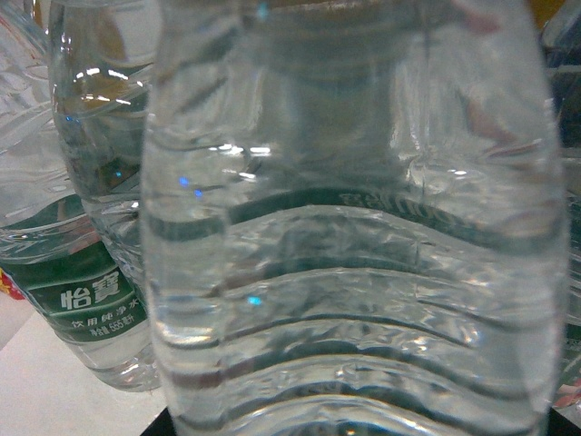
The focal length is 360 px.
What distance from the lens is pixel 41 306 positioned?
15.4cm

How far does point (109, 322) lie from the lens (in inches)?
6.44

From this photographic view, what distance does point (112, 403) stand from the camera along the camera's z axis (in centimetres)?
21.1

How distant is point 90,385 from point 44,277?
116mm

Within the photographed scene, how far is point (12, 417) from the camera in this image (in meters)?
0.21

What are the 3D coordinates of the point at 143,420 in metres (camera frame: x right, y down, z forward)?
(-0.086, 0.109, 0.201)

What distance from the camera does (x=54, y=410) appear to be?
21.1 centimetres

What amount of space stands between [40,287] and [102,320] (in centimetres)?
3.0

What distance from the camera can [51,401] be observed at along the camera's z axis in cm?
21.5

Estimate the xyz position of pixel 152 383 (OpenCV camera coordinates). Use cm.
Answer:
(-8.5, 9.2, 21.0)

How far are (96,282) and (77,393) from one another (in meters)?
0.12

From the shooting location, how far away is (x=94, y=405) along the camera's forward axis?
0.21 meters

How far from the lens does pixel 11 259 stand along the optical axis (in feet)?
0.44

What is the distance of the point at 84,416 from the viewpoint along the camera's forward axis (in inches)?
8.13

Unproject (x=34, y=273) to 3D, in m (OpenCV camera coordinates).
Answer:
(-0.101, 0.018, 0.138)
